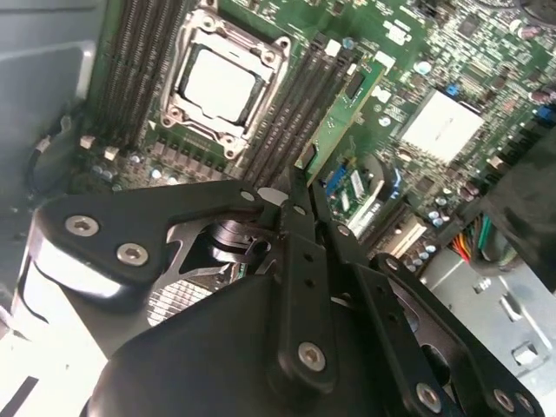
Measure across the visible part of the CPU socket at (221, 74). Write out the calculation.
Real span ≈ 8.2 cm
Endpoints: (195, 130), (243, 30)
Span in the image = √((243 - 195)² + (130 - 30)²) = 111 px
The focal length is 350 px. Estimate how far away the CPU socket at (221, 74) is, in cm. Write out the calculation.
Distance from the camera = focal length × real span / span in the image = 350 × 8.2 / 111 = 25.9 cm
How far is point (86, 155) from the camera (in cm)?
29.7
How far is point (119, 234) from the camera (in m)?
0.077
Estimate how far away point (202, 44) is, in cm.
23.8
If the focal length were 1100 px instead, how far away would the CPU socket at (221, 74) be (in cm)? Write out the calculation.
Distance from the camera = focal length × real span / span in the image = 1100 × 8.2 / 111 = 81.3 cm
